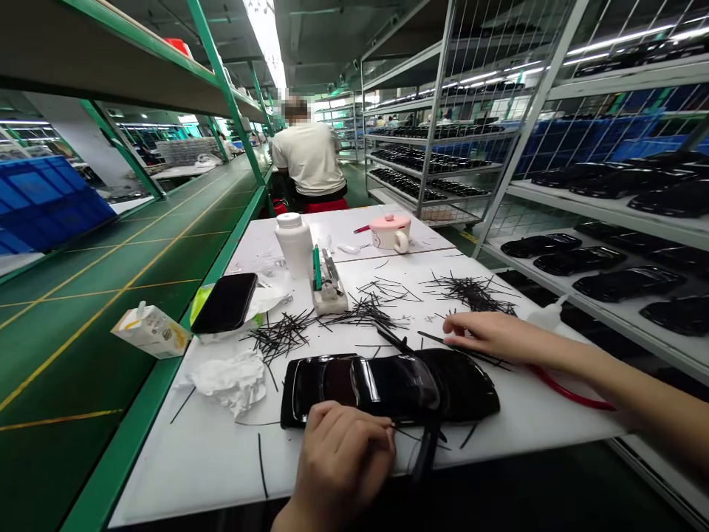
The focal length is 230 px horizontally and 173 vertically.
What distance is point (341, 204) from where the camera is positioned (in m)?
1.780

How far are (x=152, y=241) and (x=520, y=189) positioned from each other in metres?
1.212

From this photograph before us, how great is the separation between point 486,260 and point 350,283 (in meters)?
1.157

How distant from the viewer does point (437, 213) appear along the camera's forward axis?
6.493 feet

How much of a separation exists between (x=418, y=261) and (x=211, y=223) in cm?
81.4

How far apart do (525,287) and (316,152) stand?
1.474 meters

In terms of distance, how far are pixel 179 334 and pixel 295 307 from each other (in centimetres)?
19.6

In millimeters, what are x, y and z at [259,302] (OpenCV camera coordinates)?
(-171, 85, 405)

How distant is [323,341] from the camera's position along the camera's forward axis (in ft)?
1.199

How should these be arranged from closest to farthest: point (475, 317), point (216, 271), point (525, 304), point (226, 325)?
point (475, 317) < point (226, 325) < point (525, 304) < point (216, 271)

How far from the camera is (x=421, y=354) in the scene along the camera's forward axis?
1.012 ft

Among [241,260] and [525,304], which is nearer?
[525,304]

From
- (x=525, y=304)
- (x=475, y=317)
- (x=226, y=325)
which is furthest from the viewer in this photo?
(x=525, y=304)

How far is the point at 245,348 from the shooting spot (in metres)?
0.360

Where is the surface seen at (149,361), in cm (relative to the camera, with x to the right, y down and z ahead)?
(-32.9, 20.3, 35.1)

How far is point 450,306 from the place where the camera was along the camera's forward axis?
0.427 meters

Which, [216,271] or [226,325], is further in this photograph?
[216,271]

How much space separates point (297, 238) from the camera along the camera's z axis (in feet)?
1.421

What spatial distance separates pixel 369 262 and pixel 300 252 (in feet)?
0.615

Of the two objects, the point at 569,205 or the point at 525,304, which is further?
the point at 569,205

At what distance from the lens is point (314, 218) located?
2.890 feet

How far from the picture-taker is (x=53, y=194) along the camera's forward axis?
78.6cm

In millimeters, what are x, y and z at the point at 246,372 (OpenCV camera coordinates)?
(-143, 187, 299)
